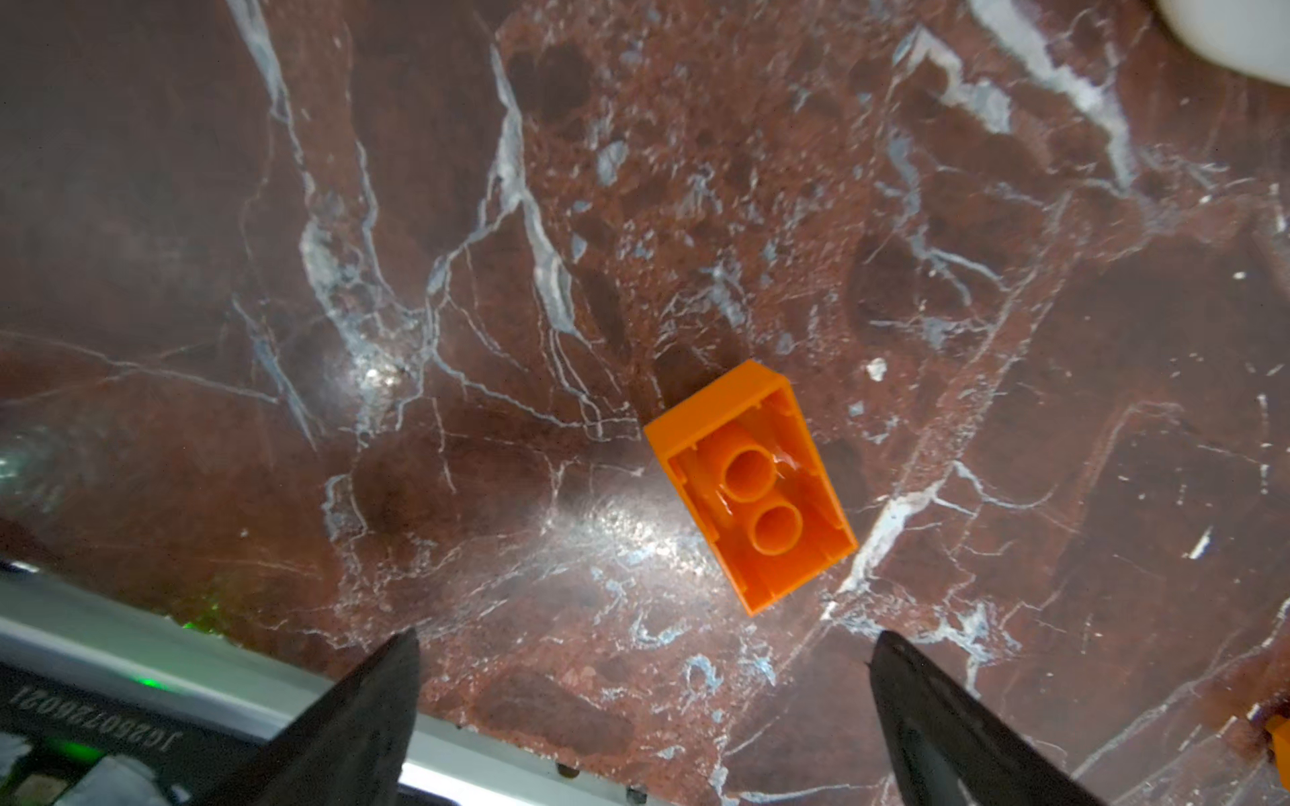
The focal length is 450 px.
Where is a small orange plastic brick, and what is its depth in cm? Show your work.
Pixel: (732, 446)
Edge pixels: (704, 388), (814, 576)
Apparent span = √((814 − 704)² + (576 − 388)²) = 218 px
Actual span ≈ 5.2 cm
Distance = focal length × actual span / apparent span = 450 × 5.2 / 218 = 10.7 cm
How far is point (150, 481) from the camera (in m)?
0.101
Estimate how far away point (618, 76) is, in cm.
9.6
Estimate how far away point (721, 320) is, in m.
0.114
